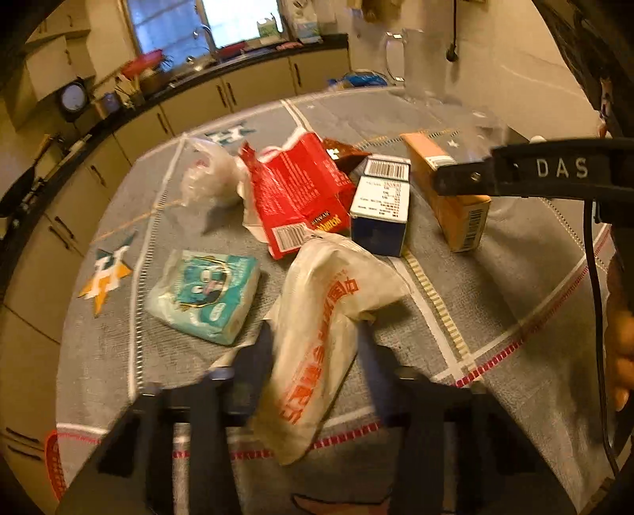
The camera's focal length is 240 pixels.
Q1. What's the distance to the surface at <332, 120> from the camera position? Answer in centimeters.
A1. approximately 31.1 cm

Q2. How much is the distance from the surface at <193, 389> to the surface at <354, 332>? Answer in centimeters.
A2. approximately 8.0 cm

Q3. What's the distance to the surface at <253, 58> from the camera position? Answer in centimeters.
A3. approximately 91.8 cm

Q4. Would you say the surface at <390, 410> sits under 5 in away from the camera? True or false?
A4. true

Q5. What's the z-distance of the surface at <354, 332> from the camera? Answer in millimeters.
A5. approximately 118 mm

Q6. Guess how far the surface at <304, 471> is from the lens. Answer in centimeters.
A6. approximately 8.9 cm

